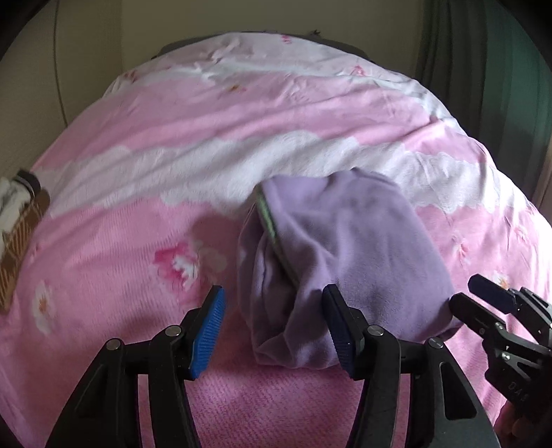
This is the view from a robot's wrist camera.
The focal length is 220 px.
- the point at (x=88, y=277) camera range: 14.3 centimetres.
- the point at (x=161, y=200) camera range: 21.3 centimetres.
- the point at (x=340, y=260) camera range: 13.3 centimetres.
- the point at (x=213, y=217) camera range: 22.3 centimetres.
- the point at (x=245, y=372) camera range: 12.3 centimetres.
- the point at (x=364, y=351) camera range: 6.5 centimetres.
